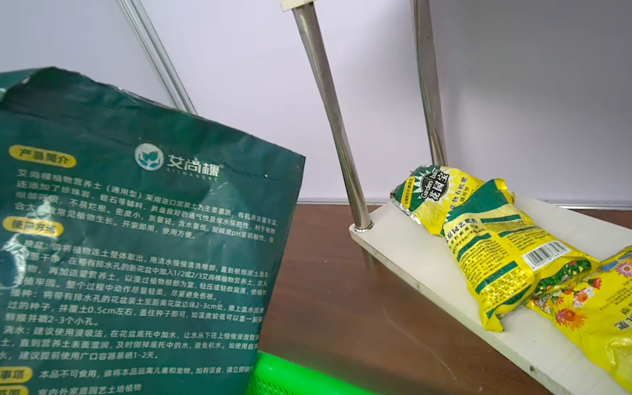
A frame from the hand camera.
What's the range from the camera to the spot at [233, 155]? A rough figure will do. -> Around 290 millimetres.
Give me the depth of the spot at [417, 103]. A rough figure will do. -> The depth is 528 millimetres.
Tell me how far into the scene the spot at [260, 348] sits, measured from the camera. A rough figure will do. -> Somewhere near 458 millimetres.
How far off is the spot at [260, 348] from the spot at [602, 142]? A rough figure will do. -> Roughly 521 millimetres in a straight line.
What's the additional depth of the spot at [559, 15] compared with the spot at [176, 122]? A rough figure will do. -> By about 120 millimetres.
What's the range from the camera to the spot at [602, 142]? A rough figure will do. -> Roughly 417 millimetres.
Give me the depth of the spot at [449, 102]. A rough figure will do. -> Somewhere near 506 millimetres.
